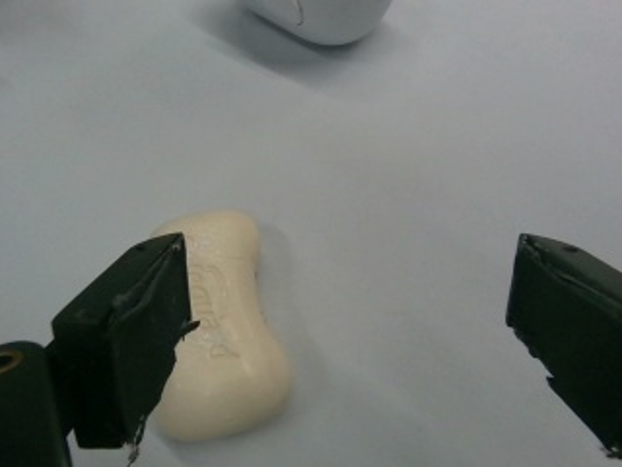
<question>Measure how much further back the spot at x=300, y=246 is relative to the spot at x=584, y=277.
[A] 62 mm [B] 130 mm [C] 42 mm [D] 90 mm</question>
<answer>[B]</answer>
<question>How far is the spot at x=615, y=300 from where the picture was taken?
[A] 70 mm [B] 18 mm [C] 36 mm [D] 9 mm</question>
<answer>[A]</answer>
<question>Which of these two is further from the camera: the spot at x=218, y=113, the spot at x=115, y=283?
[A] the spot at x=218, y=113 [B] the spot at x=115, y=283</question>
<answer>[A]</answer>
